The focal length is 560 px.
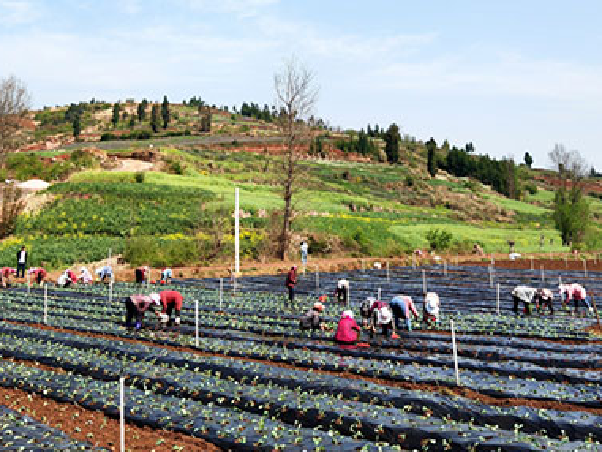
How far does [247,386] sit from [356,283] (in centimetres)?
1972

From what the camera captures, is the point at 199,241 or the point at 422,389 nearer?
the point at 422,389

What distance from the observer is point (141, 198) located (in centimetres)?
4817

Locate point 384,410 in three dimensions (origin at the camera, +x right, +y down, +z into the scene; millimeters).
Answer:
(1298, 2892, 8894)

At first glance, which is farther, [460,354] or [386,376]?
[460,354]

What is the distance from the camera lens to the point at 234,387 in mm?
9915

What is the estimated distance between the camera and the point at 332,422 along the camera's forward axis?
834cm

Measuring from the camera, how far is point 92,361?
38.1ft

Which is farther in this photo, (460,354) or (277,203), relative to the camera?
(277,203)

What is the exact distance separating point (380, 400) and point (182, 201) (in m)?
41.0

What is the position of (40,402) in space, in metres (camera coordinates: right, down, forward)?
(-4.58, 3.10, 9.39)

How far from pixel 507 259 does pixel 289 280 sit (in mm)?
29984

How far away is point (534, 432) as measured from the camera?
8.42 metres

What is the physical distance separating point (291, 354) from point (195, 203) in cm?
3709

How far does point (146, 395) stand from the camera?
9462 millimetres

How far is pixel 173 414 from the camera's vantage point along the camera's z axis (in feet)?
27.9

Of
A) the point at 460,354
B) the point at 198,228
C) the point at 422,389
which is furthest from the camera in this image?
the point at 198,228

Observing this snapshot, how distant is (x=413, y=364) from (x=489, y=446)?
4818mm

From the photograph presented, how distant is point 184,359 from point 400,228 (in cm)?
4288

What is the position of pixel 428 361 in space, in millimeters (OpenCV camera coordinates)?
(2736, 2918, 12316)

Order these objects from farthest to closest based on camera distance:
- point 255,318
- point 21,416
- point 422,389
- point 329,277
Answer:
point 329,277, point 255,318, point 422,389, point 21,416

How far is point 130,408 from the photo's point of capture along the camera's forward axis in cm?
877

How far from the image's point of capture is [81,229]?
4069 centimetres
